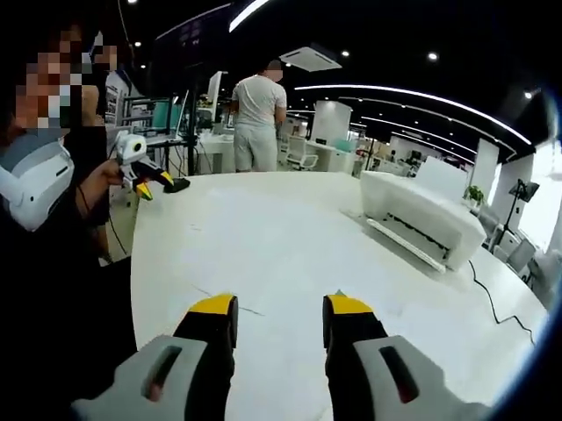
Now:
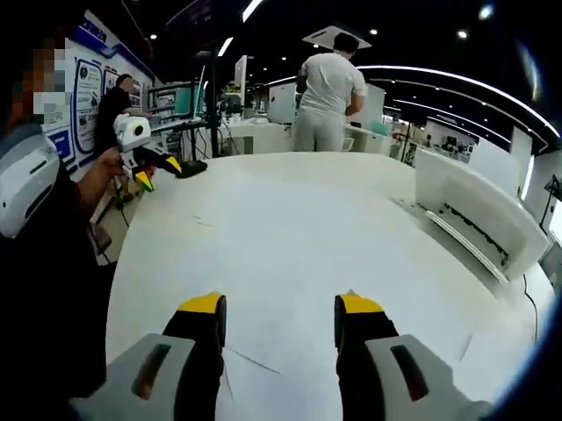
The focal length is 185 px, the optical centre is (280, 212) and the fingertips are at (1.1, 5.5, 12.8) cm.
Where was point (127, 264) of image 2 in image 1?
[140, 266]
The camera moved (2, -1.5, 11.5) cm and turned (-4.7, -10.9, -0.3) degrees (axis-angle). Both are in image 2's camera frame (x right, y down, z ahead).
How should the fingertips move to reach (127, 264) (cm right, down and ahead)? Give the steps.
In image 1: (140, 266)
Lens distortion: too large to triangulate
Depth by eye ≈ 18.3 cm
Right of the camera ≈ -21.1 cm
Down from the camera ≈ 7.1 cm
Offset = (right, down, depth) − fingertips = (-21.1, 7.1, 18.3) − (1.1, 5.5, 12.8) = (-22.2, 1.6, 5.5) cm
If I closed now, would that point be between the fingertips? no
